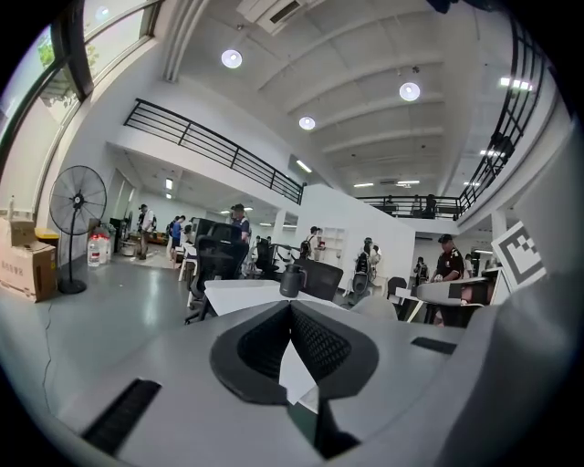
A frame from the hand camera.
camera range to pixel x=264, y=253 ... 368 cm.
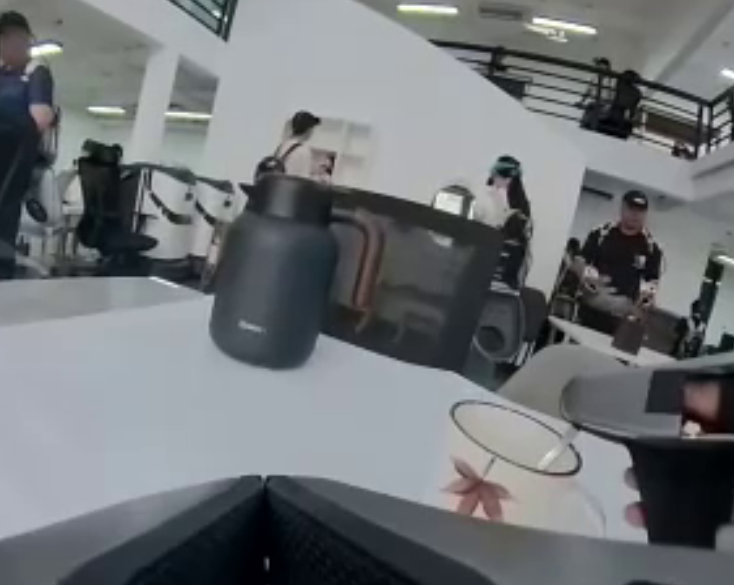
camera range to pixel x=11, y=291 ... 39 cm.
